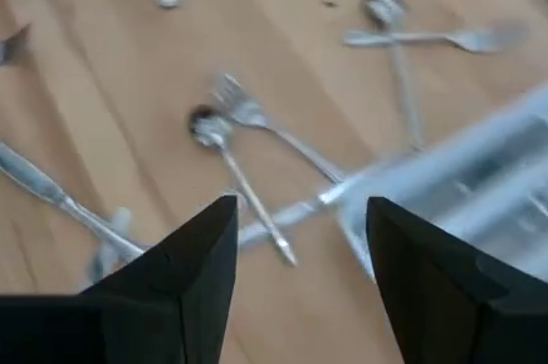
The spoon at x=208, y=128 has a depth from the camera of 378 millimetres.
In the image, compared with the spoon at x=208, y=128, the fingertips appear lower.
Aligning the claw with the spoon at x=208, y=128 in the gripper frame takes 64 millimetres left and 68 millimetres down.
